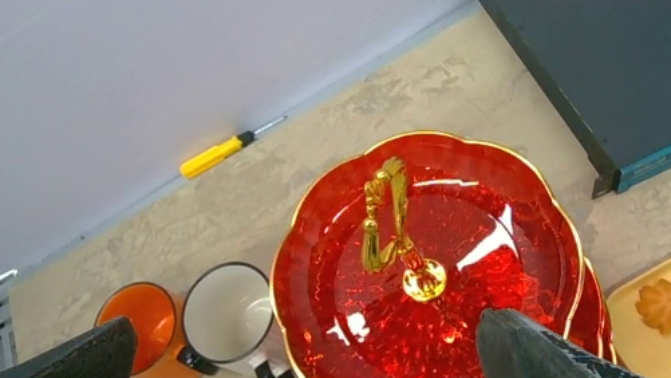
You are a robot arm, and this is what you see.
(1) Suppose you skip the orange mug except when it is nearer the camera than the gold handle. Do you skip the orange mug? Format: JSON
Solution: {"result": "yes"}
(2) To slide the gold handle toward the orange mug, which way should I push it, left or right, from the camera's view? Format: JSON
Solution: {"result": "left"}
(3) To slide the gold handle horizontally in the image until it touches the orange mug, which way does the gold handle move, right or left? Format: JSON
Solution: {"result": "left"}
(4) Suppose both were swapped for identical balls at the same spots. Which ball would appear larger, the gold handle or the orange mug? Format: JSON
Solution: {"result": "the gold handle"}
